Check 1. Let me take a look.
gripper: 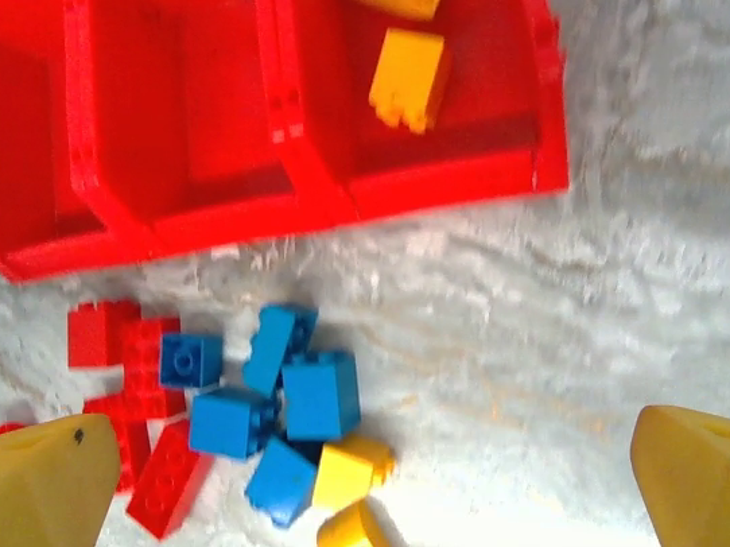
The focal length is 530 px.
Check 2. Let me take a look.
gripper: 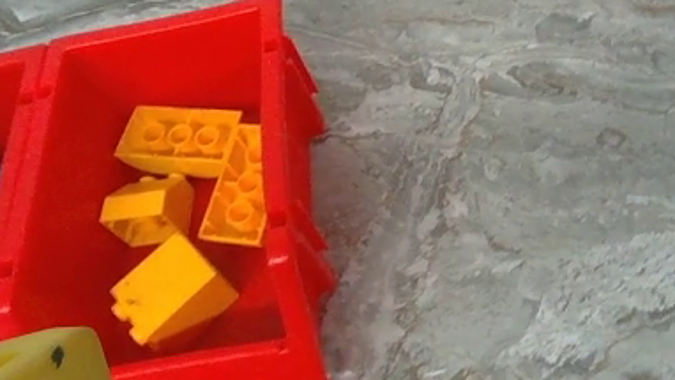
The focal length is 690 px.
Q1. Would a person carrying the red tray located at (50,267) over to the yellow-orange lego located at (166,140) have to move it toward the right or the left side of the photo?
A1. right

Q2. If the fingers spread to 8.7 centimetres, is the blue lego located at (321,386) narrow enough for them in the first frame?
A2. yes

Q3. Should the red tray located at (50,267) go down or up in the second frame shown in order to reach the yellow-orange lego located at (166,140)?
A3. up

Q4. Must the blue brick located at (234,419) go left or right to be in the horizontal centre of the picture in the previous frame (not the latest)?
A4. right

